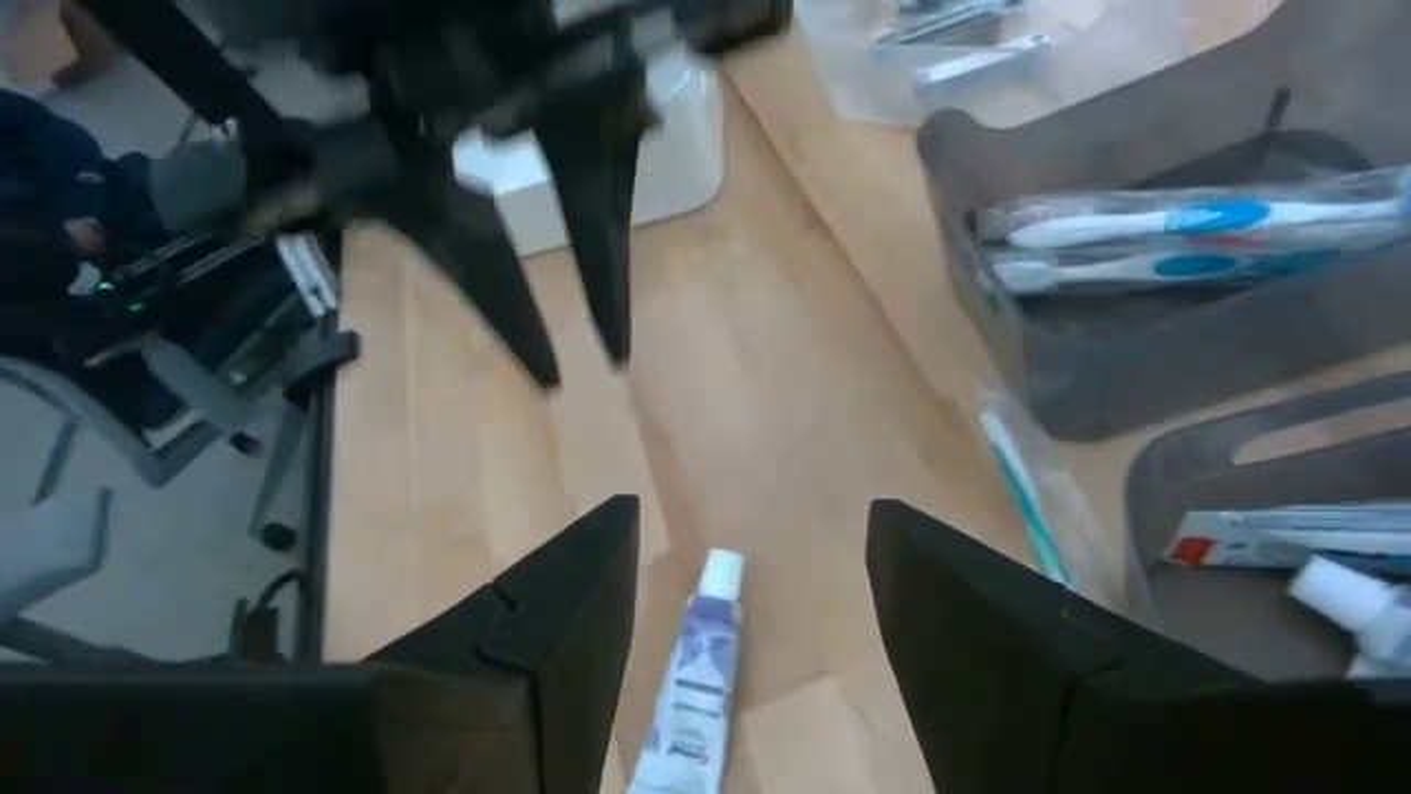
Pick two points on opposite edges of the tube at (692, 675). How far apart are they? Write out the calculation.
Real span ≈ 2.8 cm
Endpoints: (668, 667), (735, 689)
Apparent span = √((735 - 668)² + (689 - 667)²) = 71 px
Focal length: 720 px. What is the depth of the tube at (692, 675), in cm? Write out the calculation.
Distance = focal length × real span / apparent span = 720 × 2.8 / 71 = 28.4 cm
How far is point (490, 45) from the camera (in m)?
0.18
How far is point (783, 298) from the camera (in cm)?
38.5
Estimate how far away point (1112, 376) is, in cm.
24.7
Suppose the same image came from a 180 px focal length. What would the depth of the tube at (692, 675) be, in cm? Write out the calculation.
Distance = focal length × real span / apparent span = 180 × 2.8 / 71 = 7.1 cm
